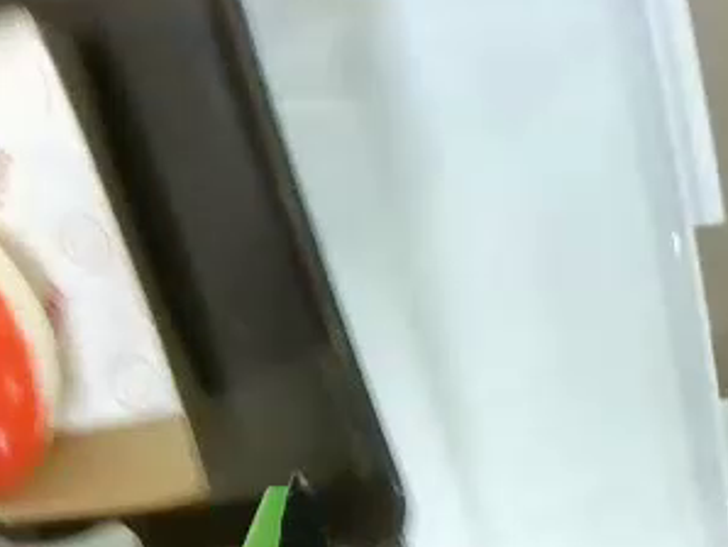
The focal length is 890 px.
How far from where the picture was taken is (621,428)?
18.08 inches

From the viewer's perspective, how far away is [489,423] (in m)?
0.48

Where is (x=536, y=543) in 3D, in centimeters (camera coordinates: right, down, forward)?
(9.8, 15.9, 49.7)

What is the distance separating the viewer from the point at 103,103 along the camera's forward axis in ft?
0.72

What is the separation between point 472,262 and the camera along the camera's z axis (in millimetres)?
446

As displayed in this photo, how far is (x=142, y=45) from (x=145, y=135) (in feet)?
0.07

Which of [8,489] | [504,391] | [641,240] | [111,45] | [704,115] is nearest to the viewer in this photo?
[111,45]

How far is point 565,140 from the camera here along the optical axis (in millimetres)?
412

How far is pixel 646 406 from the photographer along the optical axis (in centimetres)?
45.2

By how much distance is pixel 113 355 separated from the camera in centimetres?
24.0

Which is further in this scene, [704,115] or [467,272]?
[467,272]

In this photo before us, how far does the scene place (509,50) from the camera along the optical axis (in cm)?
40.3

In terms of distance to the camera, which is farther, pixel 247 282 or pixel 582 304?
pixel 582 304

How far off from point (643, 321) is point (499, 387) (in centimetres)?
8.5

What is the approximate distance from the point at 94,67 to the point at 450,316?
280 mm

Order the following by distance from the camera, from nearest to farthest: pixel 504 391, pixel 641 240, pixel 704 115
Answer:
pixel 704 115 → pixel 641 240 → pixel 504 391

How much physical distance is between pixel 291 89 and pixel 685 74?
0.19 metres

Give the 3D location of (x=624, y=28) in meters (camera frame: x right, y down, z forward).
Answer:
(0.118, -0.113, 0.385)

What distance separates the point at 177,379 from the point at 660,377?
0.29 metres

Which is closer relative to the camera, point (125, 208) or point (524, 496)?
point (125, 208)

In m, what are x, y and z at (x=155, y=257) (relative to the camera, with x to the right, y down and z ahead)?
(-0.056, -0.004, 0.231)

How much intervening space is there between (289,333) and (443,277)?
9.13 inches

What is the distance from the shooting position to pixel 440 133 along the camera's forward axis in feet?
1.40
